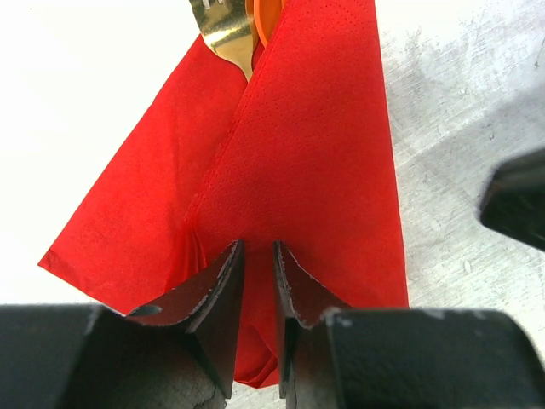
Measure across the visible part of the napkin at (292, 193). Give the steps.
Real size ~ 13.5 cm
Edge pixels: (156, 98), (404, 271)
Size in the image = sqrt((404 - 156)**2 + (271 - 98)**2) = 302 px
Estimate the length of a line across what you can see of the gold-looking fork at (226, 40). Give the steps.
Real size ~ 2.2 cm
Edge pixels: (203, 40), (257, 40)
Size in the image = 257 - 203 = 54 px
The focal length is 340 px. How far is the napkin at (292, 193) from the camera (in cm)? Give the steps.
Depth = focal length * real size / size in the image = 340 * 13.5 / 302 = 15.2 cm
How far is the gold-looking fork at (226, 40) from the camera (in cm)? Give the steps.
Depth = focal length * real size / size in the image = 340 * 2.2 / 54 = 13.9 cm
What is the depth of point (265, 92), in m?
0.136
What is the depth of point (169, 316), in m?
0.068
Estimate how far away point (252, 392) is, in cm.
16.8
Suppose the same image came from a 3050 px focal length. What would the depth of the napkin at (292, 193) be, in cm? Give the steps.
Depth = focal length * real size / size in the image = 3050 * 13.5 / 302 = 136.3 cm
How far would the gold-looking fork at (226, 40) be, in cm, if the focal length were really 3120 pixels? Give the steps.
Depth = focal length * real size / size in the image = 3120 * 2.2 / 54 = 127.1 cm
